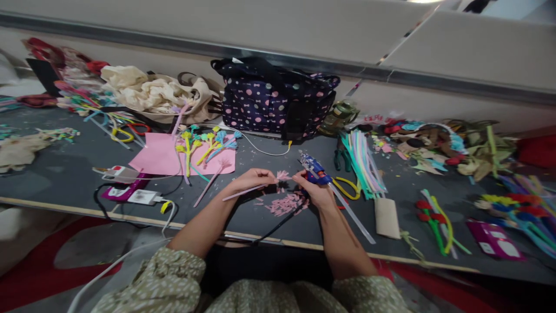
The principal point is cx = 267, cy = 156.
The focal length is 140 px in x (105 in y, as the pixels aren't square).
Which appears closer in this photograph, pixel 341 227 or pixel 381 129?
pixel 341 227

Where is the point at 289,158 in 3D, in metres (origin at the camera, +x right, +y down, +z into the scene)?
(0.077, 0.010, 0.479)

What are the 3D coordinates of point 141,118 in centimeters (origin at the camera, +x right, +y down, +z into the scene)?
(-48.8, -19.8, 53.4)

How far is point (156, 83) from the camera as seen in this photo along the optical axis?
46.3 centimetres

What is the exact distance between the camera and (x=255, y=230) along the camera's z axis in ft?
1.111

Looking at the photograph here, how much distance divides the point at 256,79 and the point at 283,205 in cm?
45.9

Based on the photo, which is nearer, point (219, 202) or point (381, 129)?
point (219, 202)

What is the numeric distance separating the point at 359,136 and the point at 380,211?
33.7 centimetres

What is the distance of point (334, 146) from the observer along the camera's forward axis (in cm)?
54.1

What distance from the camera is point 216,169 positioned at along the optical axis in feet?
1.376

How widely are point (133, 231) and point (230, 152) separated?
1105mm

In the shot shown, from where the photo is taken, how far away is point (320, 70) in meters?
0.421

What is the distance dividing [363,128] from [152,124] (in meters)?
0.840

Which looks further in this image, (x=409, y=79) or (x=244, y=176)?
(x=409, y=79)

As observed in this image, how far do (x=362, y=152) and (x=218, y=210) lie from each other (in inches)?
20.48

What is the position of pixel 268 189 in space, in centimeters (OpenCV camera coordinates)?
(0.6, 13.1, 40.5)

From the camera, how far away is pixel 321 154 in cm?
51.4

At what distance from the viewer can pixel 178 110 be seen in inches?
17.85

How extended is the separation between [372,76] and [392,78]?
0.064m

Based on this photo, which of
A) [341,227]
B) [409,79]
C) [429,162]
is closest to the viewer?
[341,227]

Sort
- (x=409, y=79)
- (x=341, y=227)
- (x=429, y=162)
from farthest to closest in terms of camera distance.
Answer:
(x=429, y=162) → (x=409, y=79) → (x=341, y=227)

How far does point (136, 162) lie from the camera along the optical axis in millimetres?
407

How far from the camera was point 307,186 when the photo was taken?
1.013 ft
